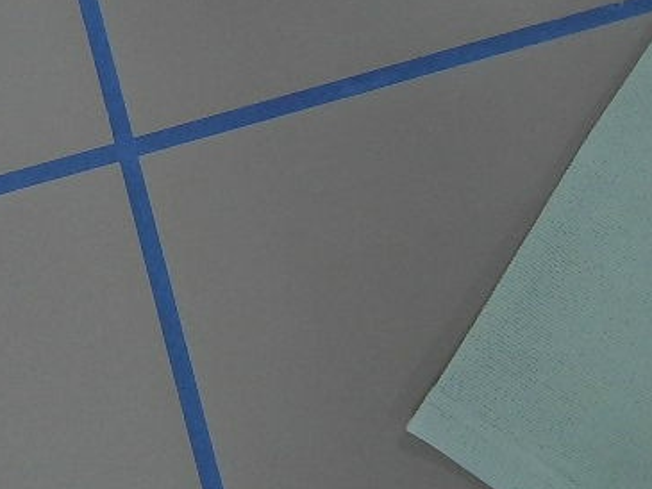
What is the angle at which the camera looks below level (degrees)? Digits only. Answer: 88
